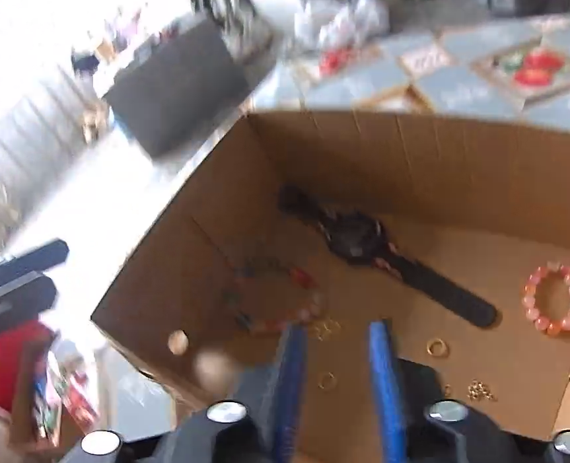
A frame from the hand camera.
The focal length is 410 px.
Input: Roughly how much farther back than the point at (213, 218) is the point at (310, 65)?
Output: About 10.0 inches
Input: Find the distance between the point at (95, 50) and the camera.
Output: About 62.1 inches
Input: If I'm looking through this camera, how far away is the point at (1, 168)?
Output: About 80.9 inches
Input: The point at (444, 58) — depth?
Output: About 18.5 inches
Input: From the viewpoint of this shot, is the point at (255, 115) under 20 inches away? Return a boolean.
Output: True
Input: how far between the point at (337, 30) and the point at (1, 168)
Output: About 82.4 inches
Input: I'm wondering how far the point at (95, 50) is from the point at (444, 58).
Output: About 65.3 inches
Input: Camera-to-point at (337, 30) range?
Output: About 61.3 inches
